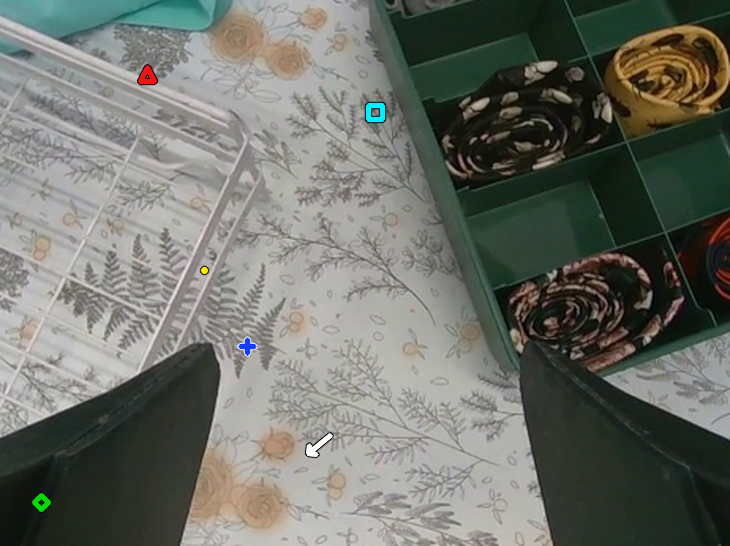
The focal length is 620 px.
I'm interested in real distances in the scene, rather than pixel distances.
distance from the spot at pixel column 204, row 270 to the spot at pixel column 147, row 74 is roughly 15.1 cm
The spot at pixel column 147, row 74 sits 44.8 cm from the camera.
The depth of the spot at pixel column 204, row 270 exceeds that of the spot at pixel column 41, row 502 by 35.1 cm.
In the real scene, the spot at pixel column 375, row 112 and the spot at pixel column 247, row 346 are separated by 18.7 cm, point to point.
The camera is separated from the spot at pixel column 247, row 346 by 41.4 cm.
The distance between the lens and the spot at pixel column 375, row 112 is 44.5 cm.
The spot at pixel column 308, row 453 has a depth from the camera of 40.2 cm.
